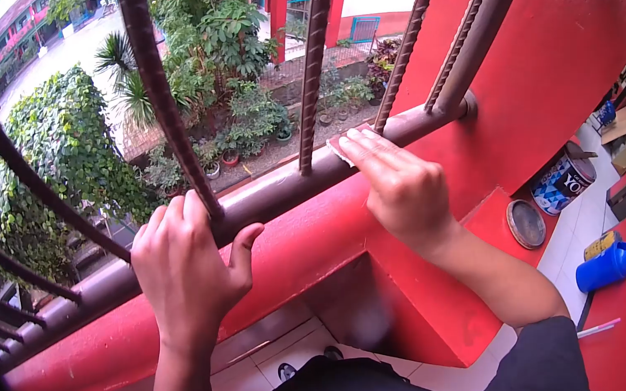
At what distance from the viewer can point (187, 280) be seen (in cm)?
18.6

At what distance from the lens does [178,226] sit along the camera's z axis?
7.65 inches

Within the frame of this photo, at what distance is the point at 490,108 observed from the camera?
1.097 ft

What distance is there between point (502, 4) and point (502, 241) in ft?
1.198

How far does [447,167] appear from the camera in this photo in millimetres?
484

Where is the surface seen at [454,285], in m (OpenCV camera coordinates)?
(0.186, 0.125, 0.292)

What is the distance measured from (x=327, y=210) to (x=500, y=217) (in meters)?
0.300

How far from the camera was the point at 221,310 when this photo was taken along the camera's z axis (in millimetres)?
202

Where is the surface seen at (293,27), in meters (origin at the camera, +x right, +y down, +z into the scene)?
(-0.500, -3.335, 4.334)

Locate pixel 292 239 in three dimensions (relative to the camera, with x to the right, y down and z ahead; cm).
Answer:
(-2.6, 5.6, 32.2)

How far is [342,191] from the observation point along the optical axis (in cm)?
36.5

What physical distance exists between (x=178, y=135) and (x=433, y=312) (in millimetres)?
328

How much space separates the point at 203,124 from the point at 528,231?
5.946m

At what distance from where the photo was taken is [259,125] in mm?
4888

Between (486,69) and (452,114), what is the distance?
0.107 m

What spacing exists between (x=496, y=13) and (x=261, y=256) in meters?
0.420

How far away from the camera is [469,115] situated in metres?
0.368

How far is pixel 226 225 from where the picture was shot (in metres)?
0.229
